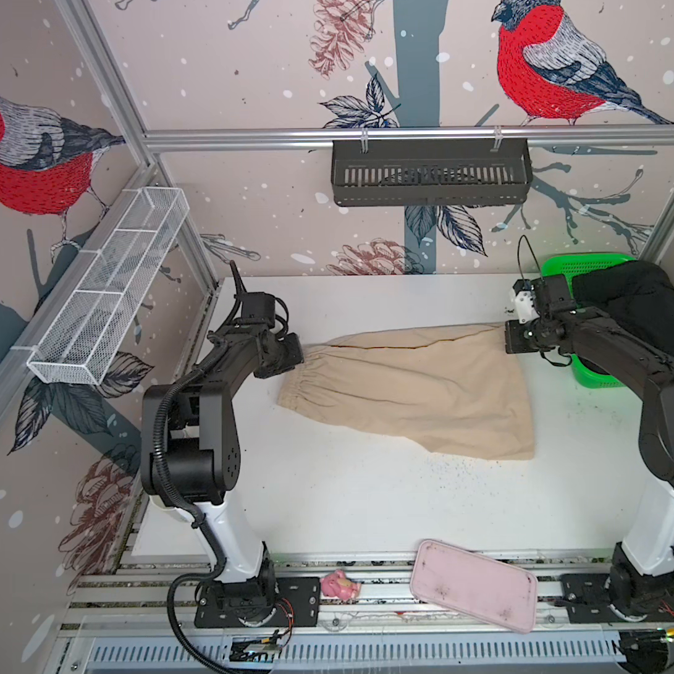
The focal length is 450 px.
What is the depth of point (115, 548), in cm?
85.1
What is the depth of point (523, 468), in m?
0.90
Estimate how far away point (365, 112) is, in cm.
93.2
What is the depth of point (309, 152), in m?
1.00
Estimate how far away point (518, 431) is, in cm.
92.5
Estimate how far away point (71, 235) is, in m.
0.78
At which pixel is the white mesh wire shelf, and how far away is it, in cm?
(81, 343), 71.1 cm
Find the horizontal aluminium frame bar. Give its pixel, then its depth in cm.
(346, 138), 93.7 cm
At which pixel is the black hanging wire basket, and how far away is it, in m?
(384, 172), 0.953 m
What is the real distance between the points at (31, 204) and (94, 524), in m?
0.56
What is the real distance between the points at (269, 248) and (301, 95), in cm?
41.9
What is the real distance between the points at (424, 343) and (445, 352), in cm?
5.7
